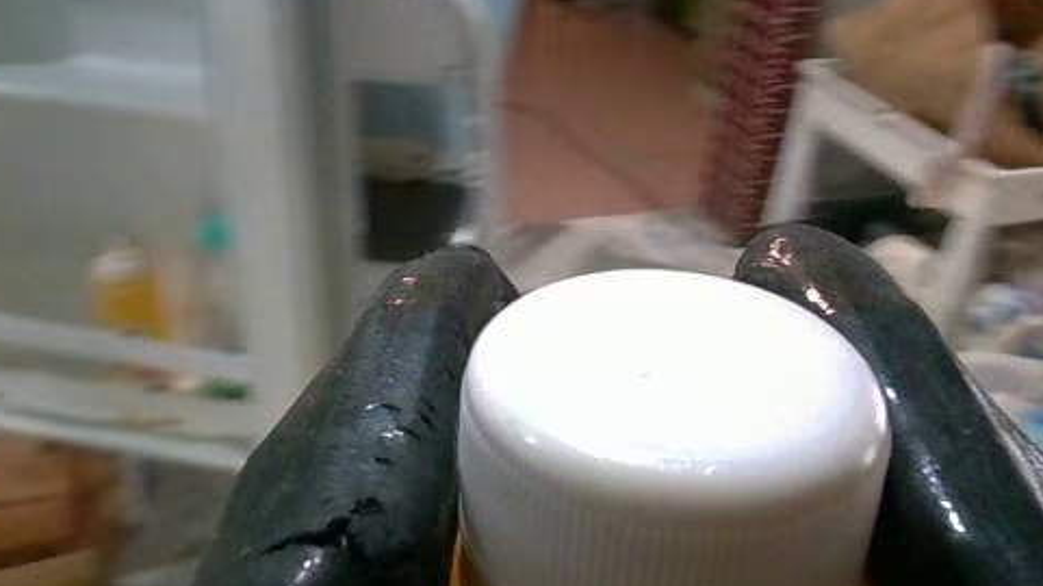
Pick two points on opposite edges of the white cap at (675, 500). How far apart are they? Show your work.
Real size ~ 2.7 cm
Endpoints: (462, 500), (877, 500)
Size in pixels = 877 - 462 = 415 px
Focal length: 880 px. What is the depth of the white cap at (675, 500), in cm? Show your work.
Depth = focal length * real size / size in pixels = 880 * 2.7 / 415 = 5.7 cm
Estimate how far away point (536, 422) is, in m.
0.057
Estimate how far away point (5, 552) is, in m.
0.947
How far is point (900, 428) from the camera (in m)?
0.064
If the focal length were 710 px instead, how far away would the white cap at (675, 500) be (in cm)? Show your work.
Depth = focal length * real size / size in pixels = 710 * 2.7 / 415 = 4.6 cm
